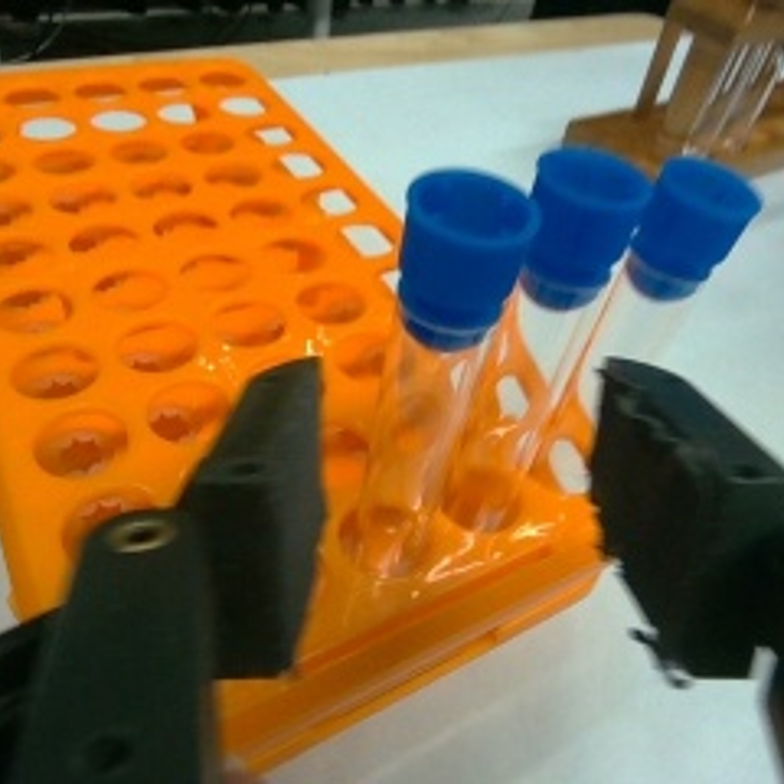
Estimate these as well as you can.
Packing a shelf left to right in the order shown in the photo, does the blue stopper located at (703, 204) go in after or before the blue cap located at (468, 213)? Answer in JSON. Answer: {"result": "after"}
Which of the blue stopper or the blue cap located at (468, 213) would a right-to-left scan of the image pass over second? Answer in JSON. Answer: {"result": "the blue cap"}
